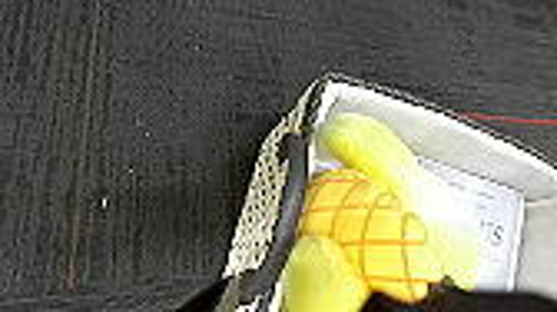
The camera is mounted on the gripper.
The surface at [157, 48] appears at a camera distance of 16.8 inches.
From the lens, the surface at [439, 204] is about 9.8 inches away.
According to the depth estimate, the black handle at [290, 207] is 7.6 inches from the camera.
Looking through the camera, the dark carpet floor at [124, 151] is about 14.7 inches away.
